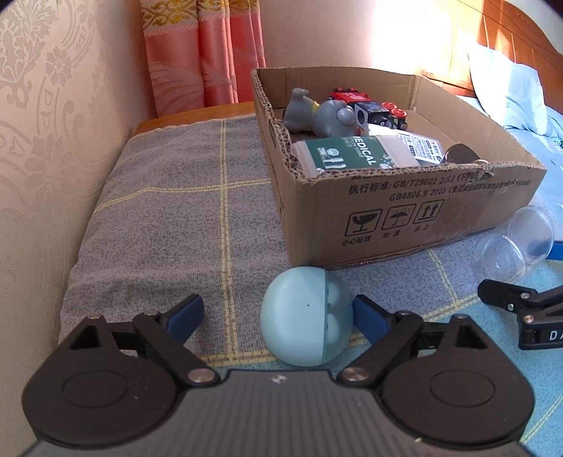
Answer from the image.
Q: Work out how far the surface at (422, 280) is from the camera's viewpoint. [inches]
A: The depth is 6.5 inches.
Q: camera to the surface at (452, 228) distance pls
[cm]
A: Somewhere near 16.5 centimeters.
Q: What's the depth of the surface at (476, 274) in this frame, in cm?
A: Around 16.4 centimeters.
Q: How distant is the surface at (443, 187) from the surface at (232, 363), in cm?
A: Estimated: 15.9 centimeters.
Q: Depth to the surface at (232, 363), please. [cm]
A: I'd say 13.5 centimeters.
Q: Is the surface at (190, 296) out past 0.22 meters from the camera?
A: no
